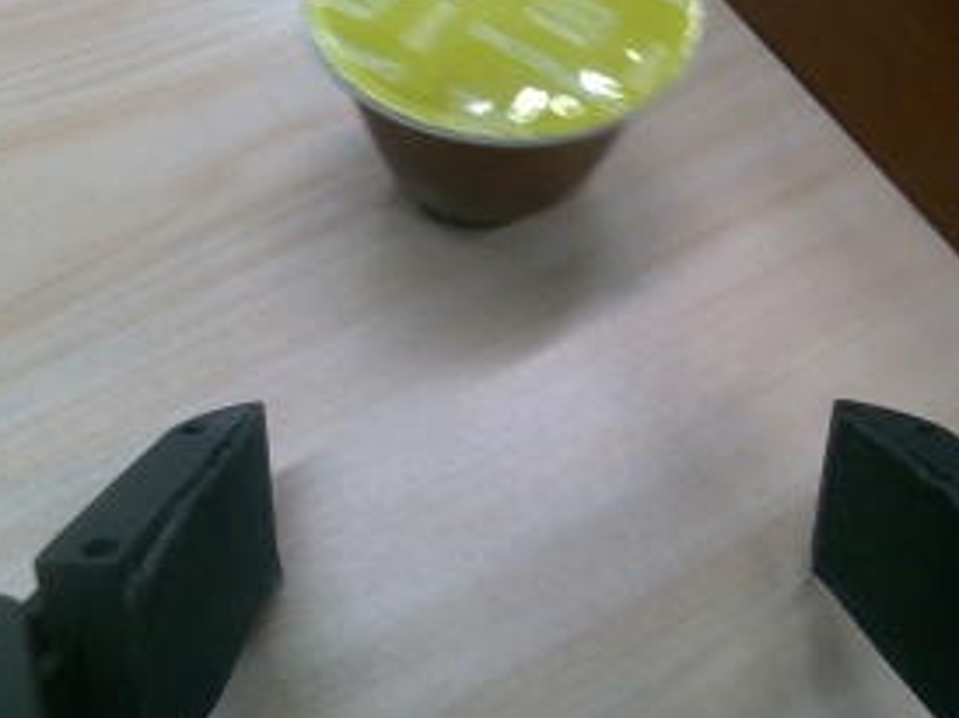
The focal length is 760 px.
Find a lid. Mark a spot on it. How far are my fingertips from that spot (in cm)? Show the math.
Where the fingertips would meet: pixel (534, 450), depth ≈ 11.4 cm
Lid: pixel (502, 57), depth ≈ 8.9 cm
Forward = object depth − fingertip depth = 8.9 − 11.4 = -2.5 cm
Right of the fingertips ≈ -0.6 cm
Down from the fingertips ≈ -4.8 cm
Distance = √(forward² + right² + down²) = √((-2.5)² + (-0.6)² + (-4.8)²) = 5.4 cm
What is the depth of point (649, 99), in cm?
8.8
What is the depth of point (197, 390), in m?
0.120
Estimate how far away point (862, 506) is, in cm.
8.1
